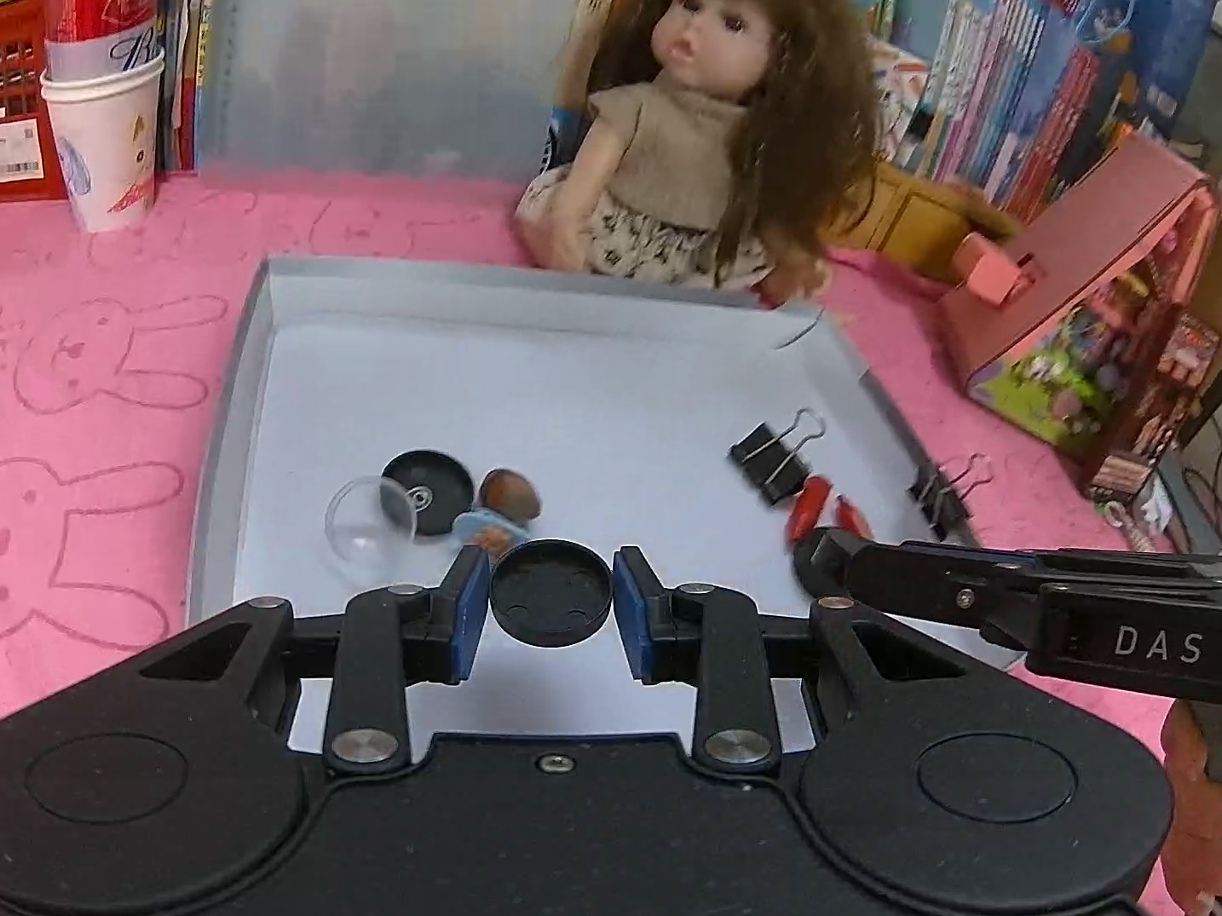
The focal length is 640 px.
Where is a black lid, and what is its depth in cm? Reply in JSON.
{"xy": [550, 596], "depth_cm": 16.2}
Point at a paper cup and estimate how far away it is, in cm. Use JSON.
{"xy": [106, 143], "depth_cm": 26.1}
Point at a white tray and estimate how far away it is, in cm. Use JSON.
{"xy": [559, 373], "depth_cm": 29.3}
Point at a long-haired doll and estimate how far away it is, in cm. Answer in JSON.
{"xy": [712, 117], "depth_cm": 32.4}
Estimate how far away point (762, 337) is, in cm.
34.5
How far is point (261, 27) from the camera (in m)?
0.31
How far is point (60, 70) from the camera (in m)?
0.22
